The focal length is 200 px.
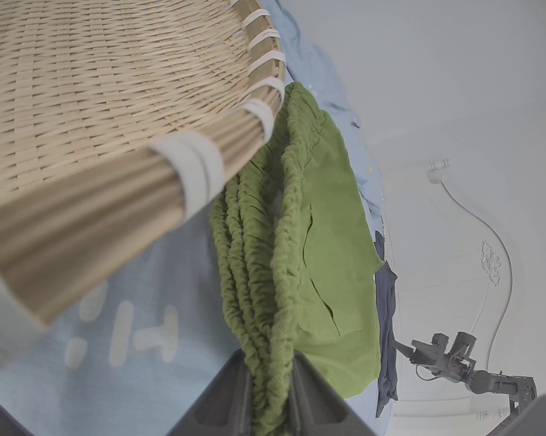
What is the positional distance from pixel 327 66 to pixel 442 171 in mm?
1033

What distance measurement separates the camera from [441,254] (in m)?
0.82

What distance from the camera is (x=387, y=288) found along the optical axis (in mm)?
630

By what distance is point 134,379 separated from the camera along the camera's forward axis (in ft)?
0.18

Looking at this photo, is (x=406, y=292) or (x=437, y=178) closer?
(x=406, y=292)

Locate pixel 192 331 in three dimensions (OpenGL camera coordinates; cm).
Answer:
(-4.1, -5.7, -8.6)

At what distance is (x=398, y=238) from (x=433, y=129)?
3.557ft

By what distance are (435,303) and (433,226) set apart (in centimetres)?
42.3

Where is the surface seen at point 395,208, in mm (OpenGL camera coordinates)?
(756, 79, -1131)

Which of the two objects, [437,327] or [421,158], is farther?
[421,158]

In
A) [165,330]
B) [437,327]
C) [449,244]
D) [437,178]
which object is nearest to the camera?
[165,330]

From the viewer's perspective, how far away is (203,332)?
91mm

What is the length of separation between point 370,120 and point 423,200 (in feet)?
2.67

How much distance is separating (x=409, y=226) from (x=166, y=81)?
1251mm

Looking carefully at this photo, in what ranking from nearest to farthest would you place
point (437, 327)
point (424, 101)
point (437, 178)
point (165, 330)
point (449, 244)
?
1. point (165, 330)
2. point (437, 327)
3. point (449, 244)
4. point (437, 178)
5. point (424, 101)

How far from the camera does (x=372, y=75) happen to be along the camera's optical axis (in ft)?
3.86

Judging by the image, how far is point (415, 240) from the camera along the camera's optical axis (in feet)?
3.12

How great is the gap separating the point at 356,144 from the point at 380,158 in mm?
1128

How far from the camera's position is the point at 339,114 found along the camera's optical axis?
1.681ft

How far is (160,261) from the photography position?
83 millimetres

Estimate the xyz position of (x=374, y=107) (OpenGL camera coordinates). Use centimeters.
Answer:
(77.2, 87.6, -136.8)

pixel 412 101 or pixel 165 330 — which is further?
pixel 412 101

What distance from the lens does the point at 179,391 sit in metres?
0.07
